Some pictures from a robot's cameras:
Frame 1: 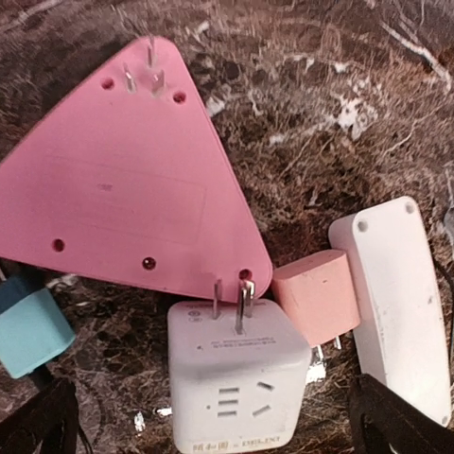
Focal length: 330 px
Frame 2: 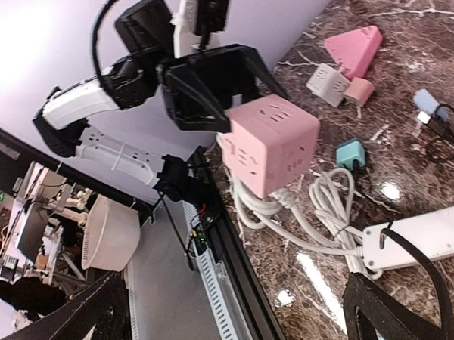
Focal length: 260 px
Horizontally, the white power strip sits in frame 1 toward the right.
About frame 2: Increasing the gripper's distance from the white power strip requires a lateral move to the left.
